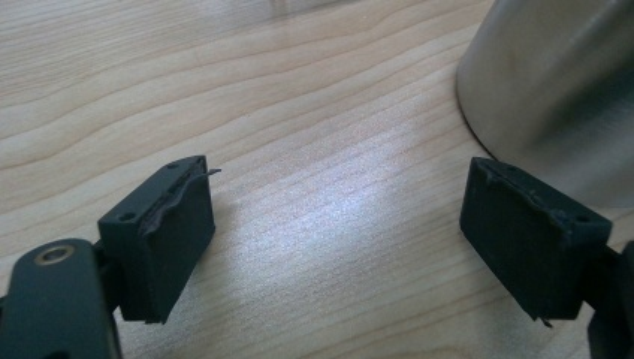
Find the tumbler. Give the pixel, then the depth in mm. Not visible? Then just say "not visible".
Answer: x=552, y=90, 90 mm
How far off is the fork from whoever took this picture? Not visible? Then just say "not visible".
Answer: not visible
